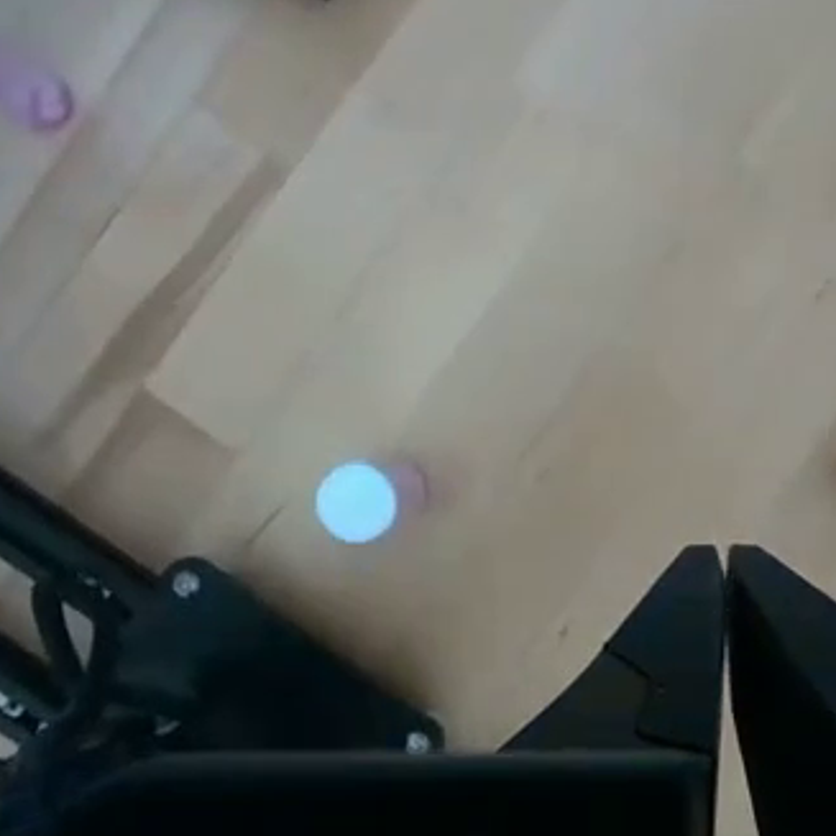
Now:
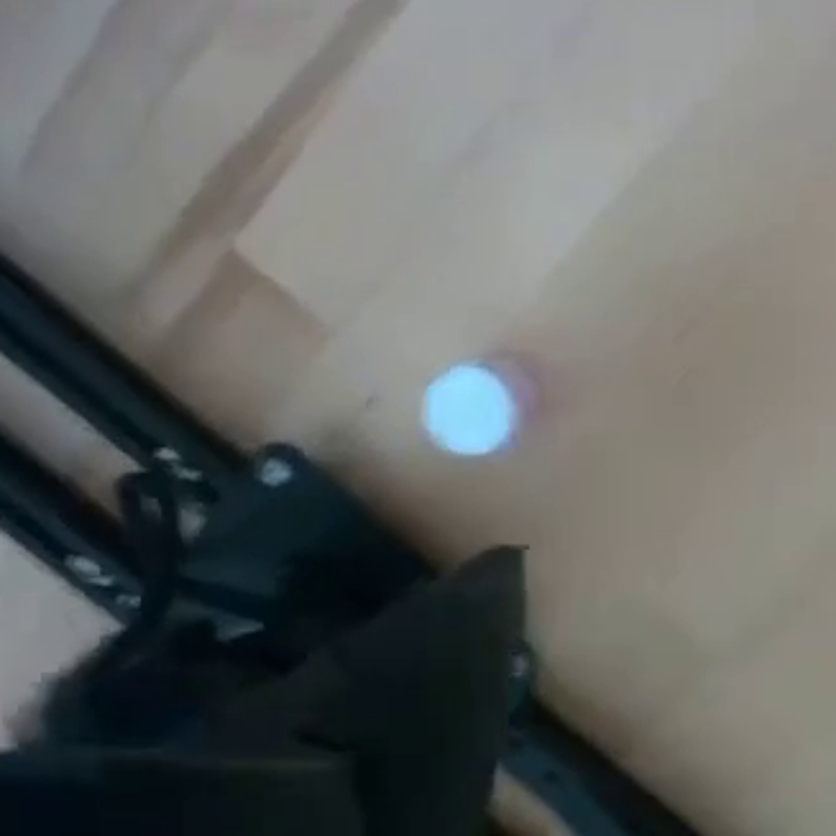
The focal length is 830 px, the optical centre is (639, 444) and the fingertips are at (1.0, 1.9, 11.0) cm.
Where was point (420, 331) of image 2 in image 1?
[315, 445]
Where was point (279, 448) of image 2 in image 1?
[190, 562]
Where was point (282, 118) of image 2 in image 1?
[185, 276]
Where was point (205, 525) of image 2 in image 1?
[121, 639]
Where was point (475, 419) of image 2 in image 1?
[364, 509]
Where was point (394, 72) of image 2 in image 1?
[282, 231]
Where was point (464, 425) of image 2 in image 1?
[353, 515]
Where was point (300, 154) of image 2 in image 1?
[202, 304]
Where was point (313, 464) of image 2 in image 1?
[223, 574]
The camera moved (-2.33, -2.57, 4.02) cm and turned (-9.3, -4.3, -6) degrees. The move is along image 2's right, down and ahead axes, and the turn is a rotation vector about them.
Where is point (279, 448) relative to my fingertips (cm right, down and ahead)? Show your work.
Same point in image 1: (190, 562)
Lens distortion: small
Without the rotation = (190, 562) rotated by (9.3, 4.3, 6) degrees = (267, 383)
Parallax in y = 383 - 448 = -65 px
Pixels from centre = 383 - 444 = -61 px
Depth = (focal length · move down - pixels from centre · move ahead) / parallax = (830 · (-2.57) - (-61) · 4.02) / (-65) = (-2133.1 - (-245.22)) / (-65) = -1887.88 / (-65) = 29.0 cm
Right of the camera = (x - centre x) · depth / focal length = (279 - 639) · 29.0 / 830 = -12.6 cm
Down from the camera = (y - centre y) · depth / focal length = (448 - 444) · 29.0 / 830 = 0.1 cm
Offset = (right, down, depth) - fingertips = (-12.6, 0.1, 29.0) - (1.0, 1.9, 11.0) = (-13.6, -1.8, 18.0) cm
Would the fingertips close on that exact spot? no
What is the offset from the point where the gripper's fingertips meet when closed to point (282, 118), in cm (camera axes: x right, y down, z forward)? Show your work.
Same point in image 1: (185, 276)
Lens distortion: small
Without the rotation = (185, 276) rotated by (9.3, 4.3, 6) degrees = (269, 94)
Parallax in y = 94 - 118 = -24 px
Pixels from centre = 94 - 444 = -350 px
Depth = (focal length · move down - pixels from centre · move ahead) / parallax = (830 · (-2.57) - (-350) · 4.02) / (-24) = (-2133.1 - (-1407)) / (-24) = -726.1 / (-24) = 30.3 cm
Right of the camera ≈ -13.1 cm
Down from the camera ≈ -12.0 cm
Offset = (right, down, depth) - fingertips = (-13.1, -12.0, 30.3) - (1.0, 1.9, 11.0) = (-14.1, -13.9, 19.3) cm
Would the fingertips close on that exact spot? no
